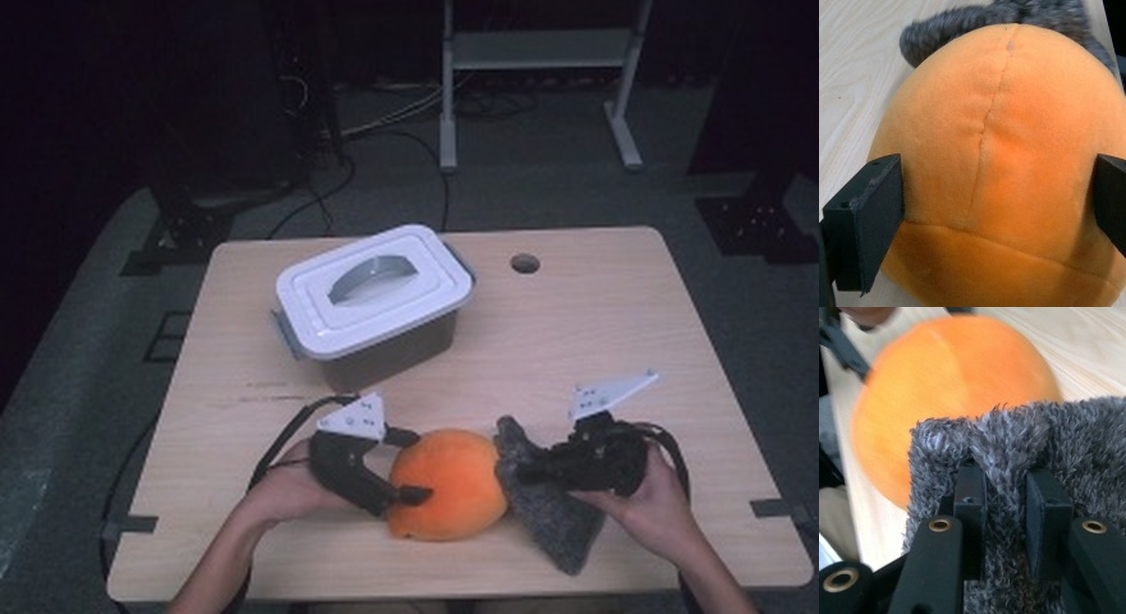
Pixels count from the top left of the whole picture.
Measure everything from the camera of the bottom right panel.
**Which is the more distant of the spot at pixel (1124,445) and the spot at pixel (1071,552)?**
spot at pixel (1124,445)

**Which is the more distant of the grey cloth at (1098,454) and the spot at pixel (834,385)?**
spot at pixel (834,385)

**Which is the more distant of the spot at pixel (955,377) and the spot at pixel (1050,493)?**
spot at pixel (955,377)

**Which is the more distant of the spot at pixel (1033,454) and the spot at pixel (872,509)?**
spot at pixel (872,509)

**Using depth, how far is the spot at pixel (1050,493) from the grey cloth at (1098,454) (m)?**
0.030

